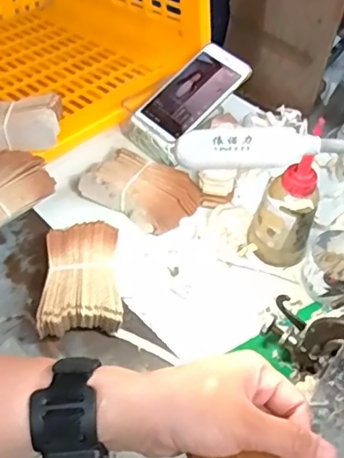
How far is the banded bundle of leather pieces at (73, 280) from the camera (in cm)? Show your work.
Edges: (79, 224), (79, 328)
Physical size across the view ≈ 10.5 cm
Size in the image = 328 - 224 = 104 px
Focal length ≈ 530 px
Depth = focal length · physical size / size in the image = 530 · 10.5 / 104 = 53.5 cm
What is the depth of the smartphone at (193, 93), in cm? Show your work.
Edges: (152, 132), (234, 55)
Physical size across the view ≈ 14.6 cm
Size in the image = √((234 - 152)² + (132 - 55)²) = 112 px
Depth = focal length · physical size / size in the image = 530 · 14.6 / 112 = 69.1 cm
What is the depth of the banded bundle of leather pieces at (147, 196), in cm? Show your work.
Edges: (96, 163), (189, 216)
Physical size across the view ≈ 12.4 cm
Size in the image = √((189 - 96)² + (216 - 163)²) = 107 px
Depth = focal length · physical size / size in the image = 530 · 12.4 / 107 = 61.4 cm
